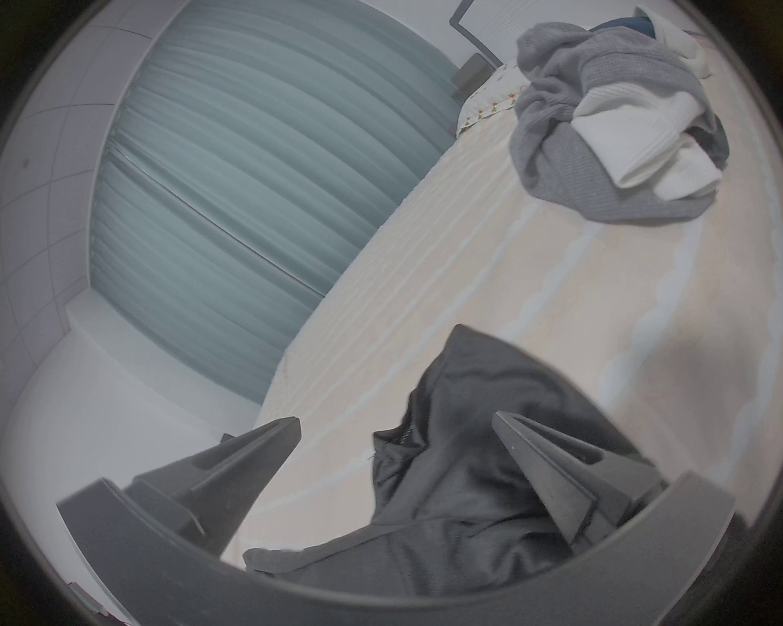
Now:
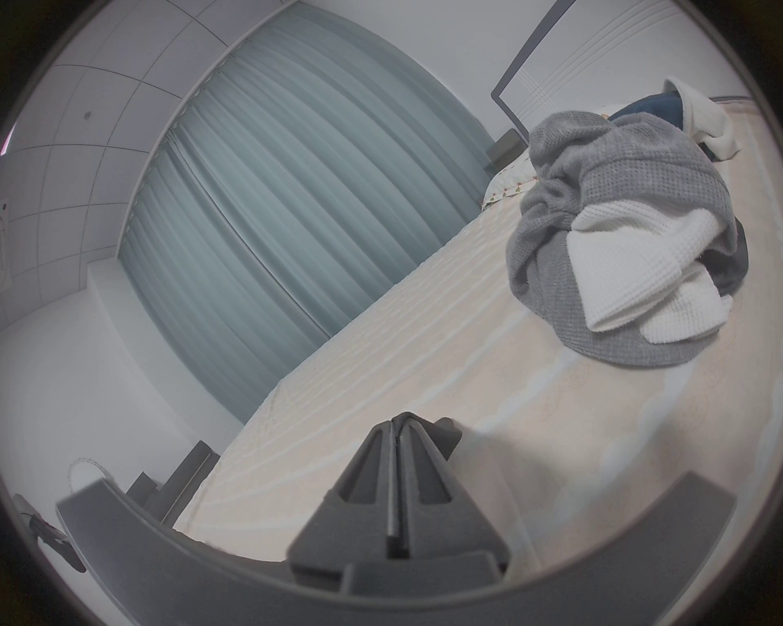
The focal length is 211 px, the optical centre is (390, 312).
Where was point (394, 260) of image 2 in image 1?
[375, 205]
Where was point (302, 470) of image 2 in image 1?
[342, 416]
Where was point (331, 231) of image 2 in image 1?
[302, 187]
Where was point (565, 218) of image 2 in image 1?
[565, 109]
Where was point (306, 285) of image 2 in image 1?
[288, 249]
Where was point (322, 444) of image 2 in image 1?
[356, 383]
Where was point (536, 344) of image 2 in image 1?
[560, 225]
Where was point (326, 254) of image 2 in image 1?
[302, 212]
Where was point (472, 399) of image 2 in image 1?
[513, 284]
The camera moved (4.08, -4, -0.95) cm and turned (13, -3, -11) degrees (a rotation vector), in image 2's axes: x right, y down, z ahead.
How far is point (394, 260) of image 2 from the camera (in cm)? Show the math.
In image 1: (375, 205)
Lens distortion: small
Without the rotation = (375, 205) rotated by (-13, 3, 11) degrees = (401, 260)
Shift in x = 401 - 394 = 7 px, too small to triangulate
Depth ≈ 132.9 cm
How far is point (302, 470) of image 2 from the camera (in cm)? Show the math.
In image 1: (342, 416)
Lens distortion: too large to triangulate
Depth ≈ 23.9 cm
